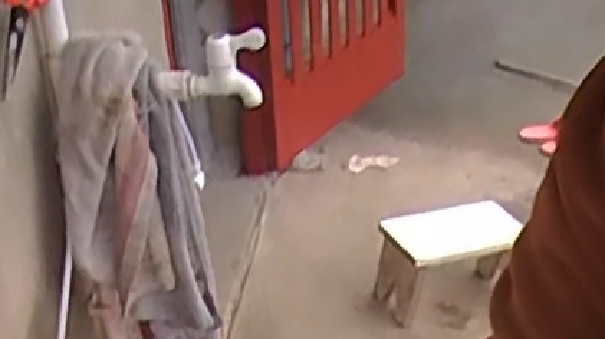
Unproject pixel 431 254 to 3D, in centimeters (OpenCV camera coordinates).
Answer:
(30.0, 19.9, 214.7)

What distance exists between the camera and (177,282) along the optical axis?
1071mm

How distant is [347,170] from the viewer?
294.3cm

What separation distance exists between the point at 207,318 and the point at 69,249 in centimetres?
21.3

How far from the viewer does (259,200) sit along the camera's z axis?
2641 mm

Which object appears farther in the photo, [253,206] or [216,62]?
[253,206]

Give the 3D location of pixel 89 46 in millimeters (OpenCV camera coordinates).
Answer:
(-225, -130, 962)

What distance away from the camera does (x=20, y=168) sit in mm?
919

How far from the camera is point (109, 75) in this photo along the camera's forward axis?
0.951m

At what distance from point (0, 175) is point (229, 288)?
1379 mm

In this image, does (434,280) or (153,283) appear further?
(434,280)

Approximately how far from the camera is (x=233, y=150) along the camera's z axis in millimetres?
2729

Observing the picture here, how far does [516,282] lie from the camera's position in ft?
1.352

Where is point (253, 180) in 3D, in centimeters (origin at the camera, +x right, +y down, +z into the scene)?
(-14.7, 3.2, 274.0)

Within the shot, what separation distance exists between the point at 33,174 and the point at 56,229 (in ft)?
0.229

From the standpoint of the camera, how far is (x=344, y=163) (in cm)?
298.9

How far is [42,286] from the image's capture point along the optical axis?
0.963 meters

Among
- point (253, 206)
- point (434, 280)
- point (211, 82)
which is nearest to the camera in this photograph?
point (211, 82)

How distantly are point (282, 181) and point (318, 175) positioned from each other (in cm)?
15.3

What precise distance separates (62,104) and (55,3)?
10.9 cm

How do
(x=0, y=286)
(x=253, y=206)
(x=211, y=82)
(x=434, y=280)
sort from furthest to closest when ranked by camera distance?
(x=253, y=206) → (x=434, y=280) → (x=211, y=82) → (x=0, y=286)

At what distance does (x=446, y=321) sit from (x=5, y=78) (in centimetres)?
144.7

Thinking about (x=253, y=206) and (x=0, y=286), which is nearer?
(x=0, y=286)
